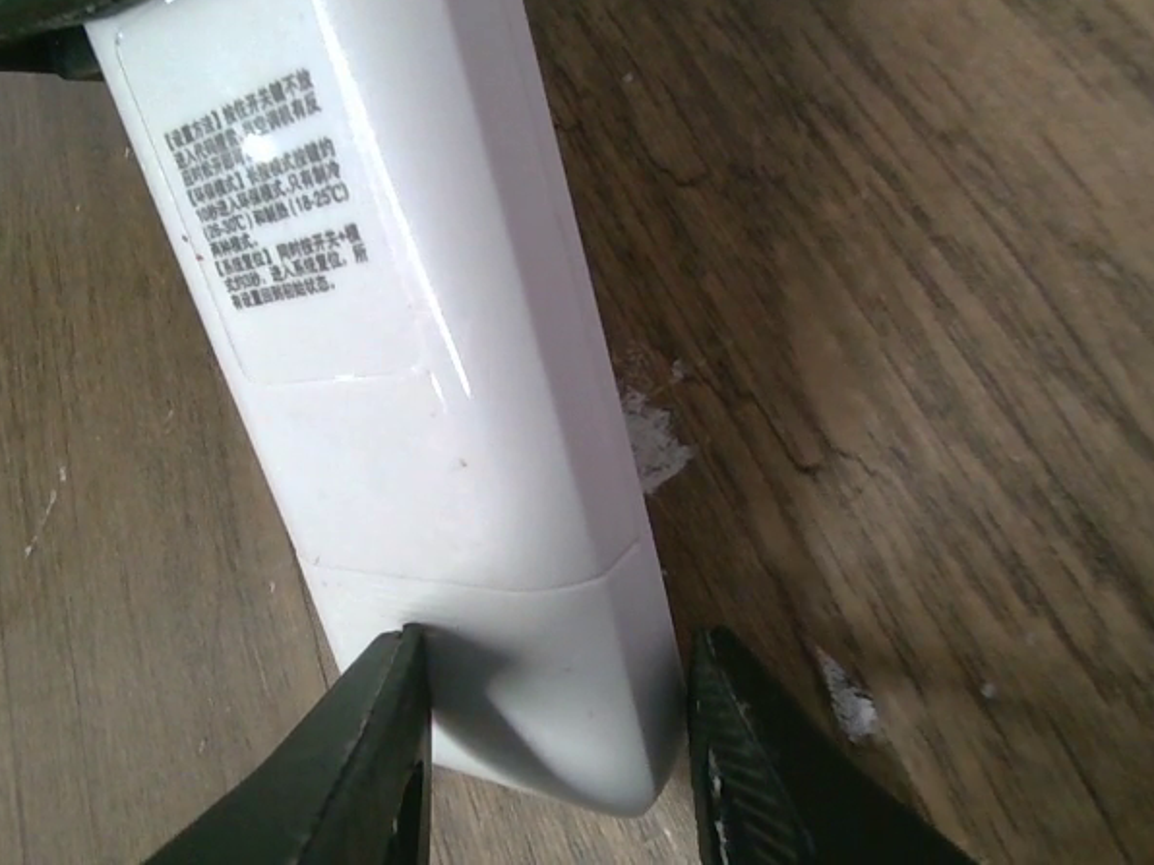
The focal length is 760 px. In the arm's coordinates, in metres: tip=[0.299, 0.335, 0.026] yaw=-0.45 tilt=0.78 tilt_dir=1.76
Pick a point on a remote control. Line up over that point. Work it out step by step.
Remote control: pixel (411, 324)
Spot straight below the gripper: (591, 673)
Gap right in the picture ≈ -0.004 m
Gap up in the picture ≈ 0.039 m
Picture right, in the arm's axes = (cos(yaw), sin(yaw)) = (cos(-0.45), sin(-0.45)) = (0.900, -0.435)
Picture up, in the arm's axes = (-sin(yaw), cos(yaw)) = (0.435, 0.900)
Move = gap right * picture right + gap up * picture up = -0.004 * (0.900, -0.435) + 0.039 * (0.435, 0.900) = (0.013, 0.037) m
New position = tip + move = (0.299, 0.335) + (0.013, 0.037) = (0.312, 0.372) m
Length of the move = sqrt(0.013^2 + 0.037^2) = 0.039 m
Lined up before moving (within 0.02 m)? 0.039 >= 0.02, so no
